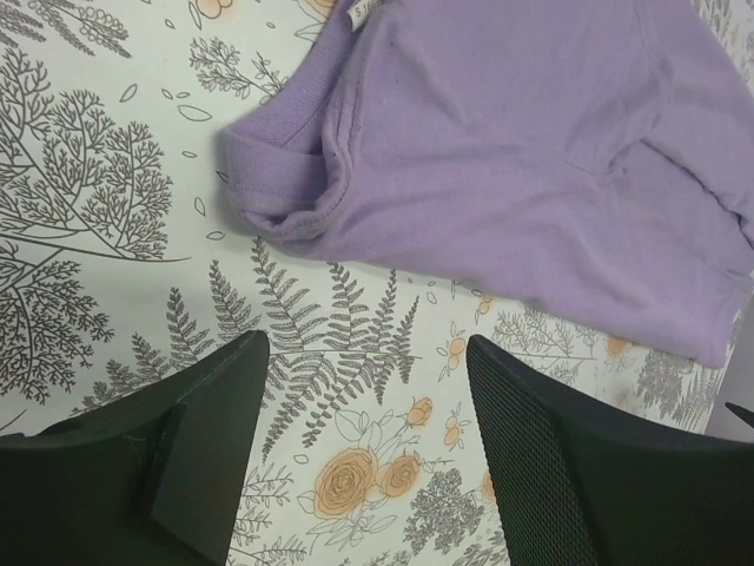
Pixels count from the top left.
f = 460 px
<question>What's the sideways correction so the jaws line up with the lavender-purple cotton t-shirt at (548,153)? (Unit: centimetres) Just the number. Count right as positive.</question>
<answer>+10.4</answer>
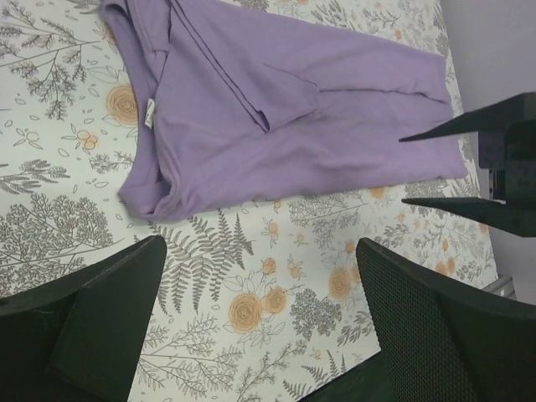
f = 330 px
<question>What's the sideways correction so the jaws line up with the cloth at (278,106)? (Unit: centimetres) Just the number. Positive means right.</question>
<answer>+2.1</answer>
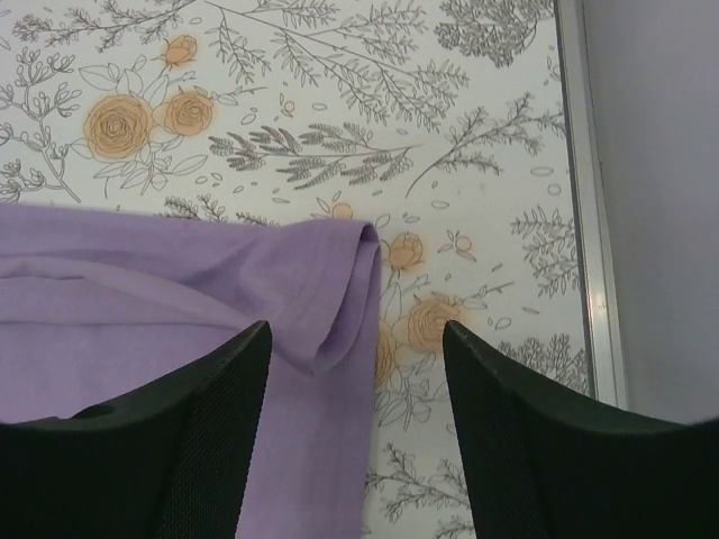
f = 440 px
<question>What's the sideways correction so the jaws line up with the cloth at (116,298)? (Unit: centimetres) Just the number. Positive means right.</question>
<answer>-12.5</answer>
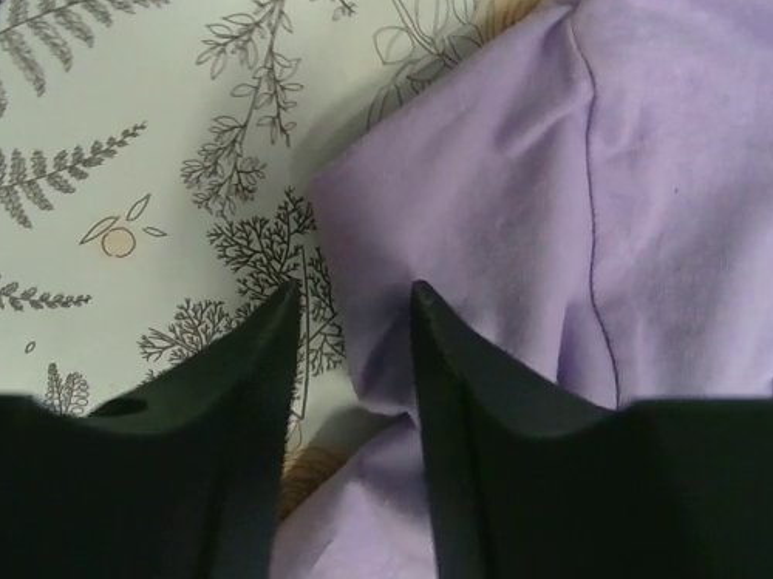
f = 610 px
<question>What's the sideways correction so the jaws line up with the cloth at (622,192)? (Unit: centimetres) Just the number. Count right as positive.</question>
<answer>+7.1</answer>
